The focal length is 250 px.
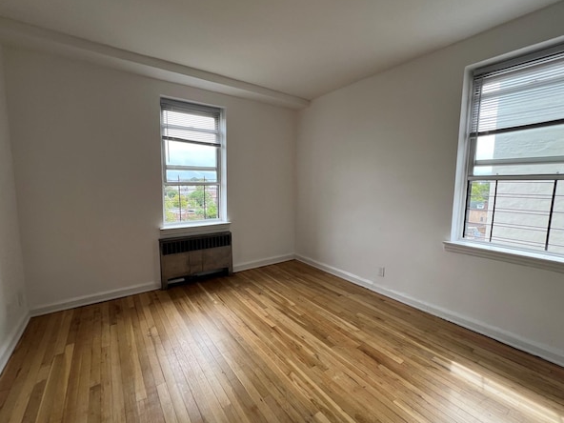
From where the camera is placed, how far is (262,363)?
1909 millimetres

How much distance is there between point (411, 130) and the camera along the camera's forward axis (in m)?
2.77

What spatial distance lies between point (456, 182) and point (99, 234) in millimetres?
3819

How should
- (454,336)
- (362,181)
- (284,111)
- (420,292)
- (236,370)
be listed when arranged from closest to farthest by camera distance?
1. (236,370)
2. (454,336)
3. (420,292)
4. (362,181)
5. (284,111)

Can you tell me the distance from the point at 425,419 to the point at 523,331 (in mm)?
1359

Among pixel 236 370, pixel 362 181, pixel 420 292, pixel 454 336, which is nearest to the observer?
pixel 236 370

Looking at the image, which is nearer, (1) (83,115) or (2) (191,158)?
(1) (83,115)

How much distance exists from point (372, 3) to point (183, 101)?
7.94 ft

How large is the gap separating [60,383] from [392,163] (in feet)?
11.7

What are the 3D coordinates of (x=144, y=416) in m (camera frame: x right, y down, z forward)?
(-0.81, 1.20, 1.44)

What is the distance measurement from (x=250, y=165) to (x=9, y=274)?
286 centimetres

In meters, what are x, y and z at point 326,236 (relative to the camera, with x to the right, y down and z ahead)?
(0.67, 0.39, 3.89)

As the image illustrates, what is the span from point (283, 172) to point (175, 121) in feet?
5.99

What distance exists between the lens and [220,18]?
2.00m

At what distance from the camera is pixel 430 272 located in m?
2.70

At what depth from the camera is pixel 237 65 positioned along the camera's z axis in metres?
2.81

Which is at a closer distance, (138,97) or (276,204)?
(138,97)

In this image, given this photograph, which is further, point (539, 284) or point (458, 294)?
point (458, 294)

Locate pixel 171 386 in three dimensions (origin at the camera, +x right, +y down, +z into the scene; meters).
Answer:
(-0.76, 1.18, 1.67)

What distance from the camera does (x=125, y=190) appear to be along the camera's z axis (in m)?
2.87

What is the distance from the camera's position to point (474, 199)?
8.18 ft

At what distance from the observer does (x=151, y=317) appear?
8.24 feet

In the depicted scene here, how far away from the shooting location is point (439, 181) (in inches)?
102
